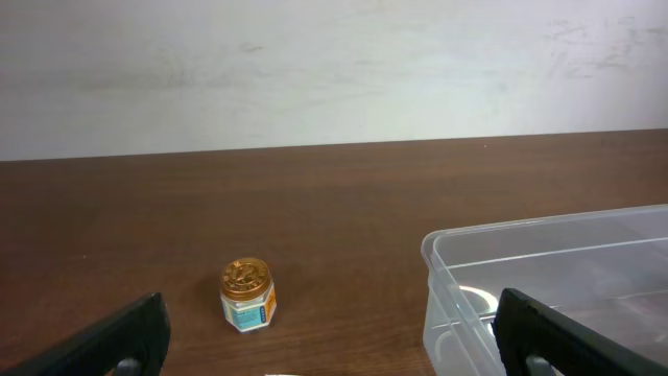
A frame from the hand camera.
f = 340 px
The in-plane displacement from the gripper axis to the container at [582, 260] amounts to 21cm right and 10cm down.
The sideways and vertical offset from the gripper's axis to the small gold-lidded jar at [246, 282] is 7cm left and 11cm down.
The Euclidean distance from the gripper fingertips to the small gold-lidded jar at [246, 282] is 19cm.
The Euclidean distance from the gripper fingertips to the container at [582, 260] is 28cm.
